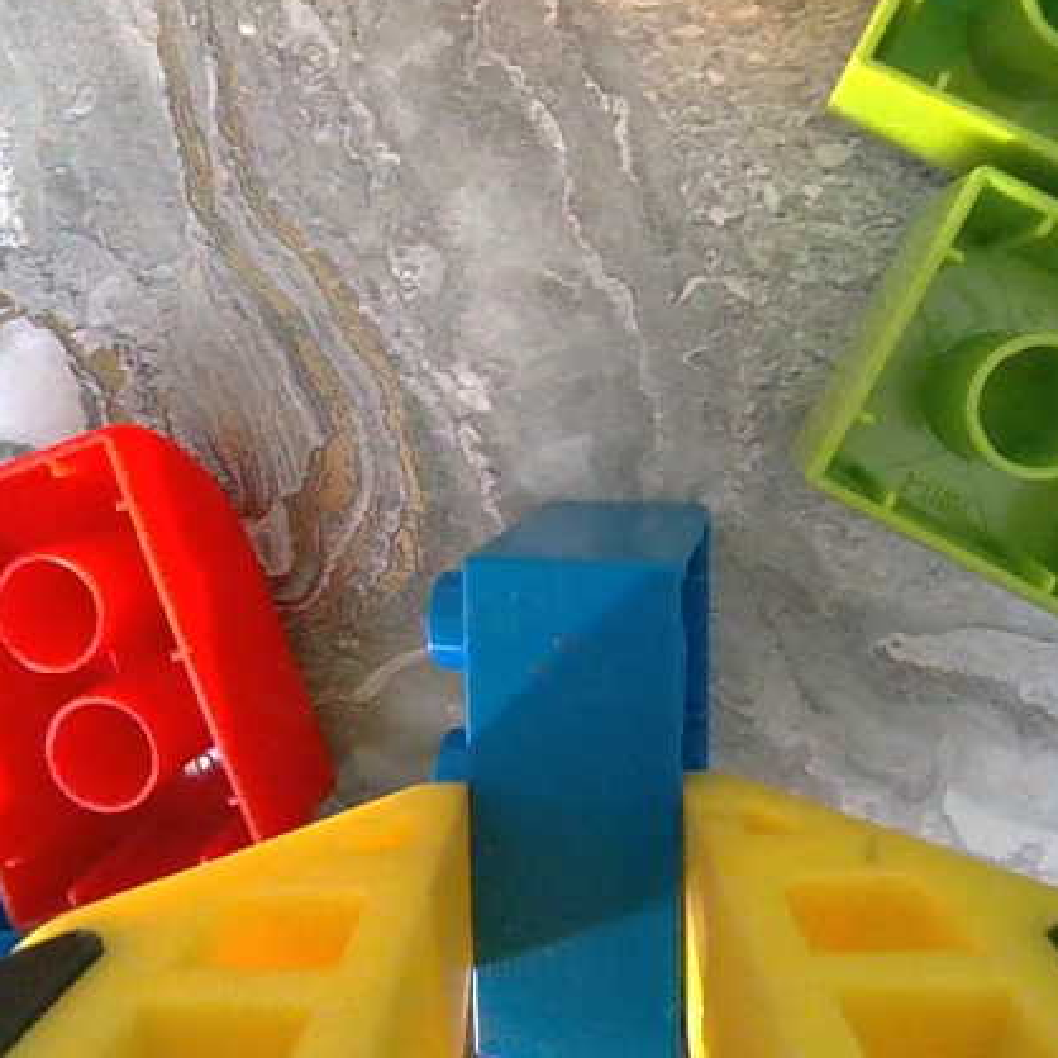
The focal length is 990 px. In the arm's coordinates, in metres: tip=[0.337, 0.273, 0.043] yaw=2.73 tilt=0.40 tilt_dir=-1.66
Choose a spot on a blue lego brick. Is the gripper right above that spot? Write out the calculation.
Blue lego brick: pixel (585, 682)
Spot straight below the gripper: (576, 825)
Offset right in the image ~ 0.002 m
Offset up in the image ~ 0.016 m
Image right, in the arm's axes = (cos(yaw), sin(yaw)) = (cos(2.73), sin(2.73)) = (-0.916, 0.400)
Image up, in the arm's axes = (-sin(yaw), cos(yaw)) = (-0.400, -0.916)
Move = offset right * image right + offset up * image up = 0.002 * (-0.916, 0.400) + 0.016 * (-0.400, -0.916) = (-0.008, -0.014) m
Goal = tip + move = (0.337, 0.273) + (-0.008, -0.014) = (0.329, 0.259) m
Length of the move = sqrt((-0.008)**2 + (-0.014)**2) = 0.016 m
Lined up (within 0.02 m)? 0.016 < 0.02, so yes
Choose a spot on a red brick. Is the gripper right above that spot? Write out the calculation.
Red brick: pixel (84, 654)
Spot straight below the gripper: (576, 825)
Offset right in the image ~ -0.052 m
Offset up in the image ~ 0.014 m
Image right, in the arm's axes = (cos(yaw), sin(yaw)) = (cos(2.73), sin(2.73)) = (-0.916, 0.400)
Image up, in the arm's axes = (-sin(yaw), cos(yaw)) = (-0.400, -0.916)
Move = offset right * image right + offset up * image up = -0.052 * (-0.916, 0.400) + 0.014 * (-0.400, -0.916) = (0.042, -0.034) m
Goal = tip + move = (0.337, 0.273) + (0.042, -0.034) = (0.379, 0.239) m
Length of the move = sqrt(0.042**2 + (-0.034)**2) = 0.054 m
Lined up (within 0.02 m)? 0.054 >= 0.02, so no
